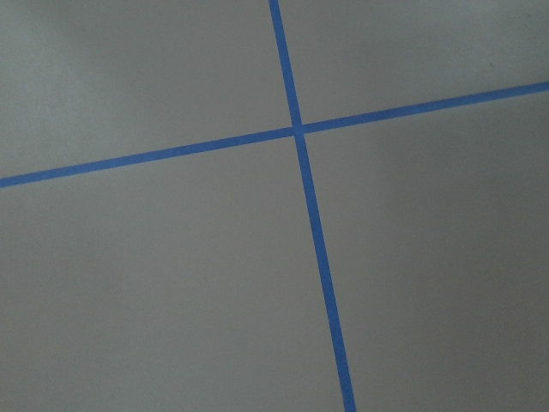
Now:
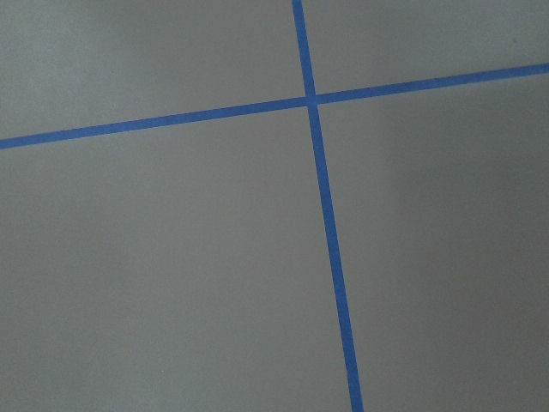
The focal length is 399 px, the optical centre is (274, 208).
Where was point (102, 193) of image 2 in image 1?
[95, 229]
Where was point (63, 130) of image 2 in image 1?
[55, 168]
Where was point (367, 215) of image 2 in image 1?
[358, 240]
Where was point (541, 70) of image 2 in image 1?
[520, 92]
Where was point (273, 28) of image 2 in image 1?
[258, 63]
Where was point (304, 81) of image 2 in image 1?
[290, 111]
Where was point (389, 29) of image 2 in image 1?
[370, 59]
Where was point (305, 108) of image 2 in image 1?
[292, 137]
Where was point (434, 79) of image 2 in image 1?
[416, 105]
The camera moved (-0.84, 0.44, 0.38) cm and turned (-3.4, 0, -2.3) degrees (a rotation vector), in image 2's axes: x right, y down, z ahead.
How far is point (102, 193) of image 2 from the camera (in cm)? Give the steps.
In image 1: (95, 229)
Lens distortion: small
Without the rotation = (95, 229) rotated by (3.4, 0, 2.3) degrees = (95, 198)
Disparity in x = 95 - 102 = -7 px, too small to triangulate
Depth by eye ≈ 38.8 cm
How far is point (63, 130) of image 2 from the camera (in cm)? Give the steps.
In image 1: (55, 168)
Lens distortion: small
Without the rotation = (55, 168) rotated by (3.4, 0, 2.3) degrees = (55, 135)
Disparity in x = 55 - 63 = -8 px, too small to triangulate
Depth by eye ≈ 40.0 cm
